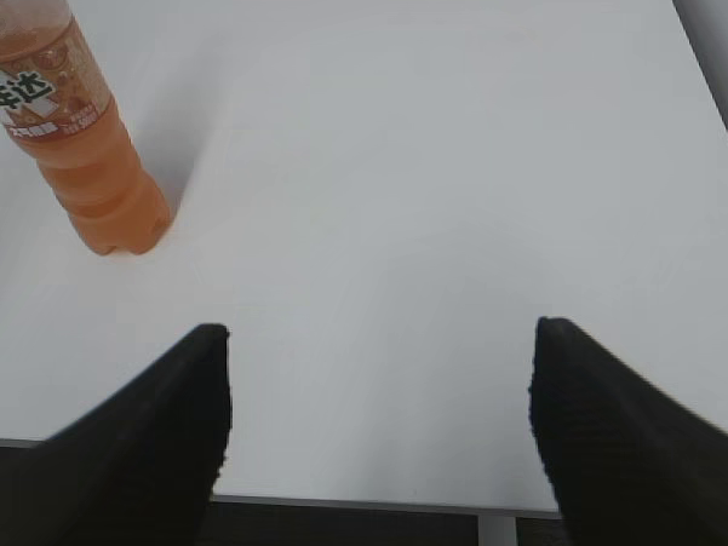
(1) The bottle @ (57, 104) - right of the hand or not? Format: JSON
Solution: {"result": false}
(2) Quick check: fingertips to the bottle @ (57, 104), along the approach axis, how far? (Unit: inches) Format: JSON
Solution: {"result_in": 9.3}
